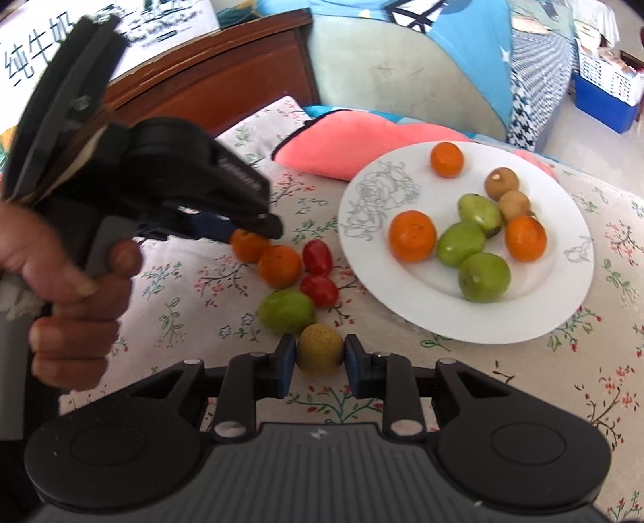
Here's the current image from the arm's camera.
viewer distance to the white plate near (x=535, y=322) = 141mm.
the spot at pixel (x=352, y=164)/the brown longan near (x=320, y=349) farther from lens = The spot at pixel (x=352, y=164).
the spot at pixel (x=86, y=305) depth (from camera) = 98mm.
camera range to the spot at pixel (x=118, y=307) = 117mm.
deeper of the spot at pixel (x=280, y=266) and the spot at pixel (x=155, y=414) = The spot at pixel (x=280, y=266).
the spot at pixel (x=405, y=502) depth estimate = 36mm.
